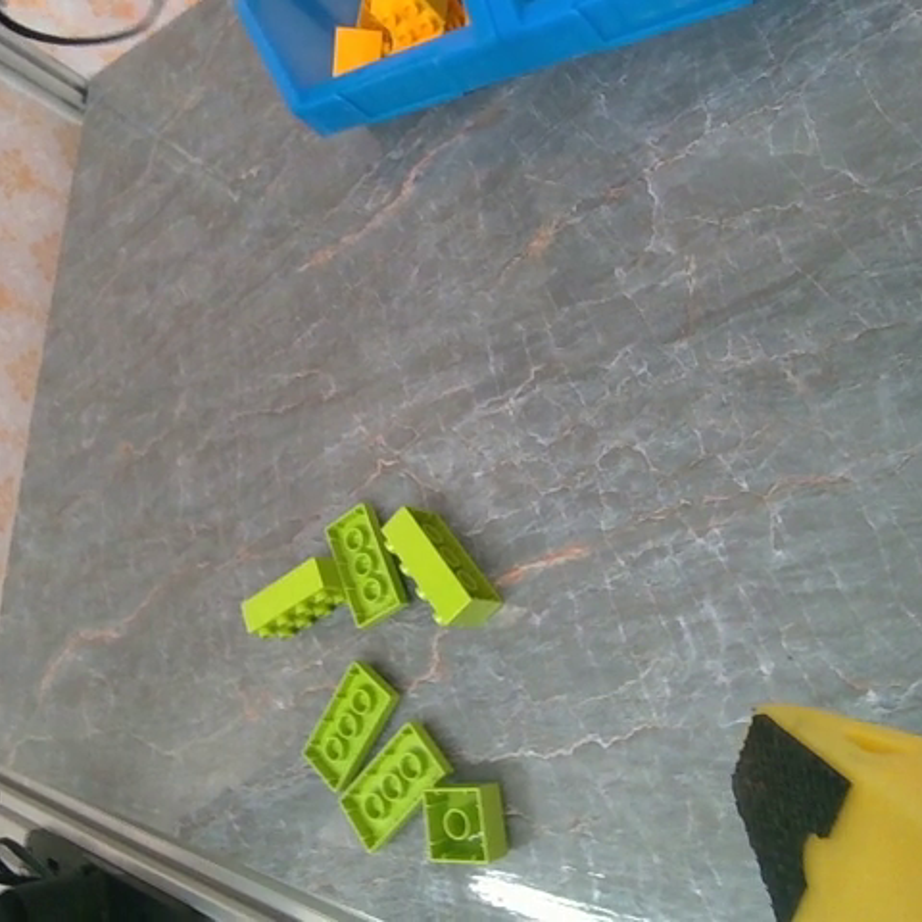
**Question:** Tell me the move, in the camera's own directions (left/right, up/down, forward/back), that brings the lime green lego seen at (373, 584) to where the blue bin seen at (513, 37) is.
**Answer:** right 71 millimetres, up 285 millimetres and back 39 millimetres

**Question:** How should the gripper move laterally to line up with the long lime green brick seen at (458, 590): to the right or to the left?
**Answer:** right

**Question:** Ignoring left and right, is the long lime green brick seen at (458, 590) up or down from the blue bin seen at (513, 37) in the picture?
**Answer:** down

**Question:** Moving the gripper 400 millimetres ahead, are its fingertips left short of the long lime green brick seen at (458, 590)? (Y/N)
**Answer:** N

